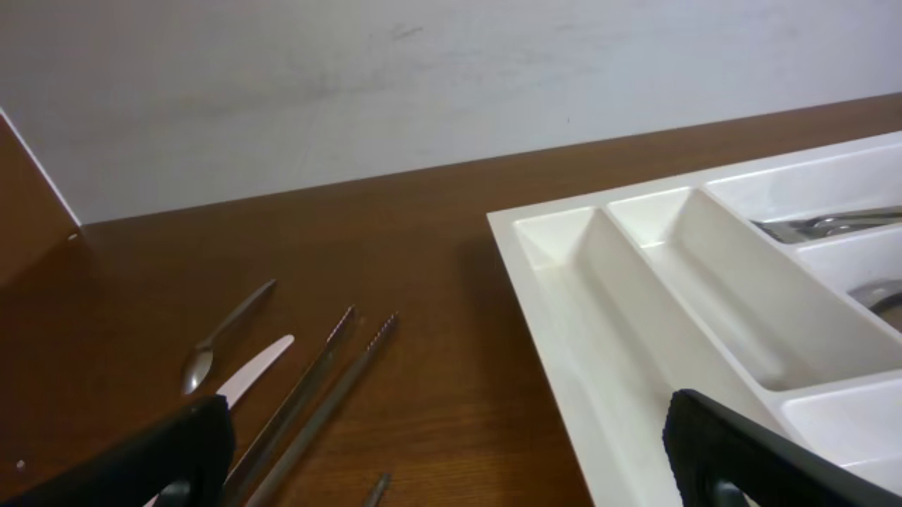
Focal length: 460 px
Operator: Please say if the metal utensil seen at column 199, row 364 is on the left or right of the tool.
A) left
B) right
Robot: A) left
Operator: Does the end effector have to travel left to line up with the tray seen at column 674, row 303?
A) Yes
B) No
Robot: B) No
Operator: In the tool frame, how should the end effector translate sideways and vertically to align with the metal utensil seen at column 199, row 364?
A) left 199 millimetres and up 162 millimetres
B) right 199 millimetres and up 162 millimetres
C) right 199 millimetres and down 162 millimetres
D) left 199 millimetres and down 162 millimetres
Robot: D) left 199 millimetres and down 162 millimetres
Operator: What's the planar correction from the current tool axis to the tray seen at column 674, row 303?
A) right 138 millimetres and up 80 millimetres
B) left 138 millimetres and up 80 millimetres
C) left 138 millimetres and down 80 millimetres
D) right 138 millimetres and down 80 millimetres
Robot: D) right 138 millimetres and down 80 millimetres
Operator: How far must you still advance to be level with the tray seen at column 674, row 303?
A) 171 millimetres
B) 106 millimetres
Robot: A) 171 millimetres
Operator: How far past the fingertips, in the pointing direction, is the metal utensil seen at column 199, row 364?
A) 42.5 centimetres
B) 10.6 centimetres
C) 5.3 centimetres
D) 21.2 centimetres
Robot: D) 21.2 centimetres
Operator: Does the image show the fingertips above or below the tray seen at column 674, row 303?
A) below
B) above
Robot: A) below
